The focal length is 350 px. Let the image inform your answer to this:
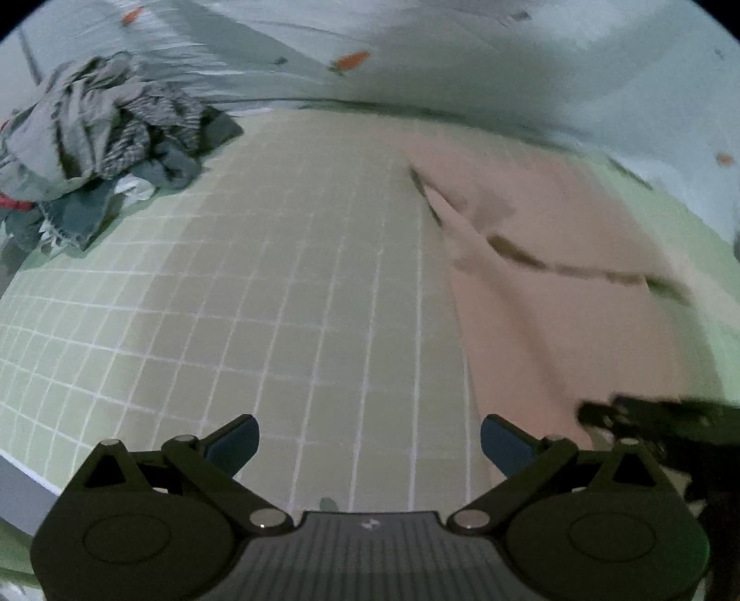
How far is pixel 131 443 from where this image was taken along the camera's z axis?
21.0 cm

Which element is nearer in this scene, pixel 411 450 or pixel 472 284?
pixel 411 450

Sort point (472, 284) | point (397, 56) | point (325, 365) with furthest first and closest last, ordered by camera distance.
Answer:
point (397, 56) → point (472, 284) → point (325, 365)

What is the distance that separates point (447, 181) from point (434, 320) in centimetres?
19.2

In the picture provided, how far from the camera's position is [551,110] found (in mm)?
456

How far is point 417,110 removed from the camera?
517mm

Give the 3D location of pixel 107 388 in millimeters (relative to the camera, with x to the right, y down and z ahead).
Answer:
(-230, 47, 232)

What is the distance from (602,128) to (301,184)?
577 millimetres

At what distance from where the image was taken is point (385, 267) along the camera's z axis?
31.4cm

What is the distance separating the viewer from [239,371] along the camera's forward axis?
0.25m

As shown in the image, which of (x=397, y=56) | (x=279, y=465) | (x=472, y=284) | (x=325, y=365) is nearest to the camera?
(x=279, y=465)

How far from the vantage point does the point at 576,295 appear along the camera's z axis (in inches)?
11.88

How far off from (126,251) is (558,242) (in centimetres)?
50.9

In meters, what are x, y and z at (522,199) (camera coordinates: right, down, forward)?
(0.198, -0.177, 0.388)

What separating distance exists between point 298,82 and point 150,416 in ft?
1.88

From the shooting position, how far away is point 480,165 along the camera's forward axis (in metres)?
0.44

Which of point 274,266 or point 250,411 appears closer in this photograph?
point 250,411

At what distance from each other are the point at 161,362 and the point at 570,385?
1.127 ft

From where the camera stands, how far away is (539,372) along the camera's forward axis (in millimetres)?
253

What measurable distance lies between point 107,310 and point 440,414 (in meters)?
0.34

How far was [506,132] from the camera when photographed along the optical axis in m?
0.52

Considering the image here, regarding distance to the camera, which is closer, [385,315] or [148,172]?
[385,315]

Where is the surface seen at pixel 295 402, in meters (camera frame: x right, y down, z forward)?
(-0.054, 0.049, 0.241)
